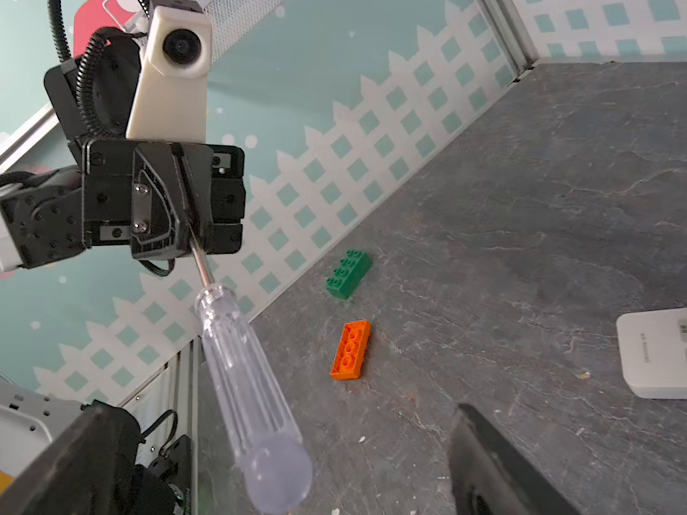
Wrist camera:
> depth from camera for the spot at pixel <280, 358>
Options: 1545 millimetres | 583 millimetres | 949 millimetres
583 millimetres
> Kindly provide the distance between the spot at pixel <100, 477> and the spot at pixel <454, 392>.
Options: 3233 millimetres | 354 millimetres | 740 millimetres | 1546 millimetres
354 millimetres
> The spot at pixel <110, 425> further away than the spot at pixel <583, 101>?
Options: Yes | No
No
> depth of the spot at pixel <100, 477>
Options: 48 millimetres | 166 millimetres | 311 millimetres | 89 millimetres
89 millimetres
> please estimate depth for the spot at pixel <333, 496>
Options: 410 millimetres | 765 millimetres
410 millimetres
